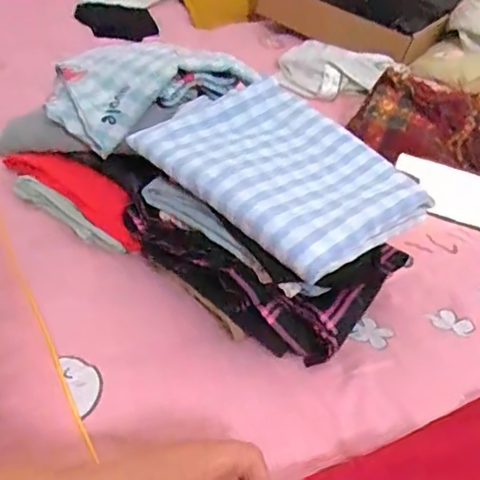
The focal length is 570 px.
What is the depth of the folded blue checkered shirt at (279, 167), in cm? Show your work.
Edge pixels: (126, 139), (432, 205)
Physical span ≈ 30.4 cm
Apparent span = √((432 − 126)² + (205 − 139)²) = 313 px
Depth = focal length × physical span ÷ apparent span = 570 × 30.4 ÷ 313 = 55.4 cm
